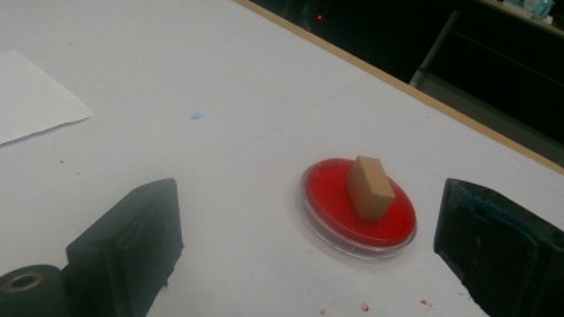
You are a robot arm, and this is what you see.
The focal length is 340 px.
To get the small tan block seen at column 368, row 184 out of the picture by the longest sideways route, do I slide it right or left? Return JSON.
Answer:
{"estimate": "left"}
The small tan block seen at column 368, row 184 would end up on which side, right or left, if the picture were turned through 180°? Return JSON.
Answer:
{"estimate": "left"}
